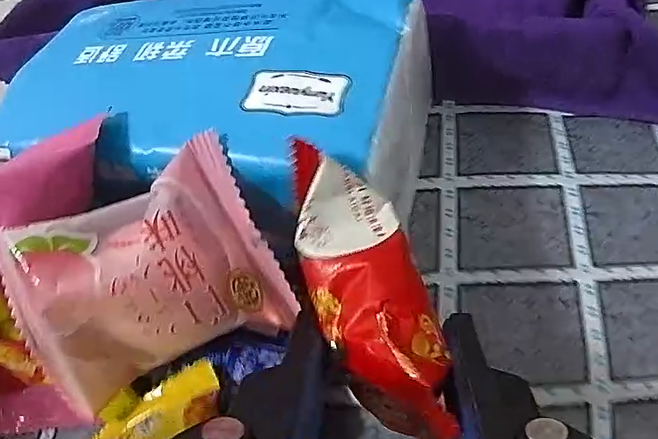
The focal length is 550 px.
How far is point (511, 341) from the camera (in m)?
0.147
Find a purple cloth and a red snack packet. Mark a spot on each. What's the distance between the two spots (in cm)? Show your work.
Purple cloth: pixel (532, 3), depth ≈ 24.6 cm
Red snack packet: pixel (371, 300), depth ≈ 10.1 cm
Offset in the image plane ≈ 13.4 cm
Depth offset = 24.6 - 10.1 = 14.5 cm
Straight-line distance = √(offset in the image plane² + depth offset²) = √(13.4² + 14.5²) = 19.7 cm
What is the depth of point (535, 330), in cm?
14.8
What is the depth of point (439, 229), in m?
0.177
